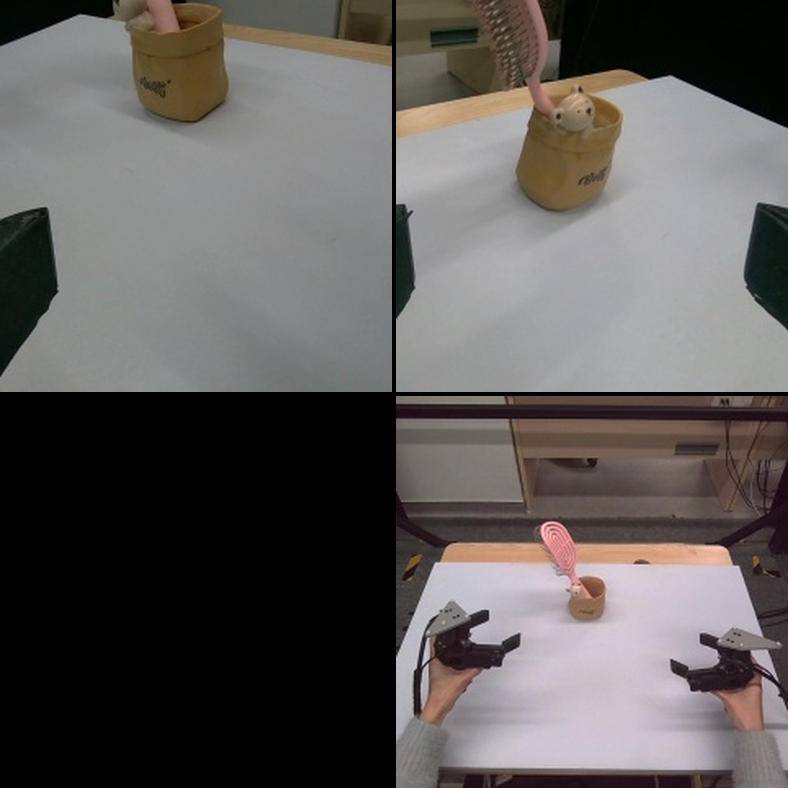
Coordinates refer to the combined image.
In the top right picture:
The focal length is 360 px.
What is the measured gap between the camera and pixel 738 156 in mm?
462

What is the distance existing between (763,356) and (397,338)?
0.226m

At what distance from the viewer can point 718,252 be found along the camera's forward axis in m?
0.311

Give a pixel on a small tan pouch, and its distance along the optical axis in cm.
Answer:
[566,159], 27.3 cm

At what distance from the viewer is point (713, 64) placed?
4.283 feet

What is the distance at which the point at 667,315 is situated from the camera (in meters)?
0.248

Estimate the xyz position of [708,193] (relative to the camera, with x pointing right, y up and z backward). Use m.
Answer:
(0.117, 0.002, -0.382)

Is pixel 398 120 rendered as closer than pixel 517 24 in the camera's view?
No

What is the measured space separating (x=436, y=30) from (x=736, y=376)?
149.1 centimetres

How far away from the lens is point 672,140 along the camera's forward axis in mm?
462

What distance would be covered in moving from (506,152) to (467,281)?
0.168 meters

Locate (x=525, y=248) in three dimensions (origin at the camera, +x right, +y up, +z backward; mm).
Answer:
(-50, -40, -264)

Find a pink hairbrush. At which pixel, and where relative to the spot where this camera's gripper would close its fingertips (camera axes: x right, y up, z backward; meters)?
(516, 38), offset (-0.040, 0.105, -0.100)

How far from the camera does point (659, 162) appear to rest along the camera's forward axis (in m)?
0.414

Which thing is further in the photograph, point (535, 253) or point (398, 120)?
point (398, 120)

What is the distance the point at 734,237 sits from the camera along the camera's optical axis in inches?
13.09

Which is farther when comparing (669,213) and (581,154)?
(669,213)

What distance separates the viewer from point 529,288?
237 millimetres

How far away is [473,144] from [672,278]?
23.4 cm
